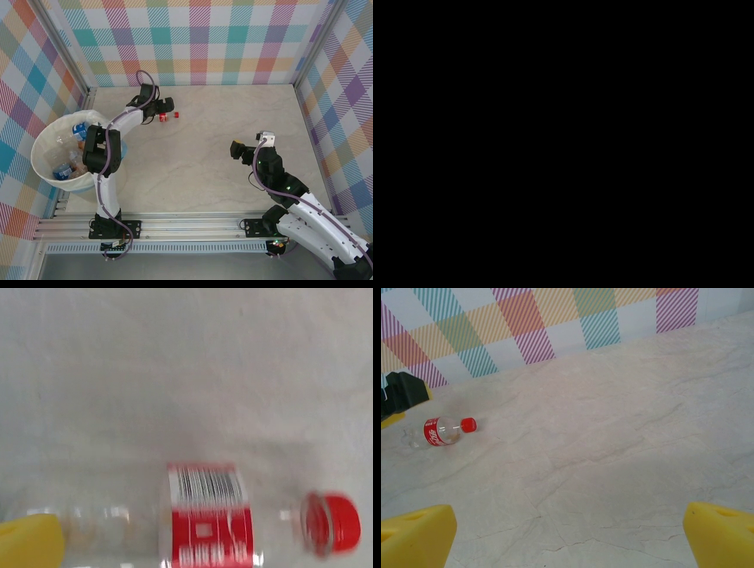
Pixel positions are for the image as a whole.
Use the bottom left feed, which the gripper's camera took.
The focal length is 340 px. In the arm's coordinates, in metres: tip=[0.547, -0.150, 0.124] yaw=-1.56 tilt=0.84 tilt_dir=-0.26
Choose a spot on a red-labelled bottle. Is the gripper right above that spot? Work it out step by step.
Red-labelled bottle: at (208, 537)
Spot straight below the gripper: (204, 531)
Gap right in the image ≈ 0.002 m
Gap up in the image ≈ -0.002 m
Image right, in the arm's axes = (cos(yaw), sin(yaw)) = (cos(-1.56), sin(-1.56)) = (0.011, -1.000)
Image up, in the arm's axes = (-sin(yaw), cos(yaw)) = (1.000, 0.011)
Move = gap right × image right + gap up × image up = 0.002 × (0.011, -1.000) + (-0.002) × (1.000, 0.011) = (-0.002, -0.002) m
Goal = tip + move = (0.547, -0.150) + (-0.002, -0.002) = (0.545, -0.152) m
Distance to move = √((-0.002)² + (-0.002)²) = 0.003 m
Lined up (within 0.02 m)? 0.003 < 0.02, so yes
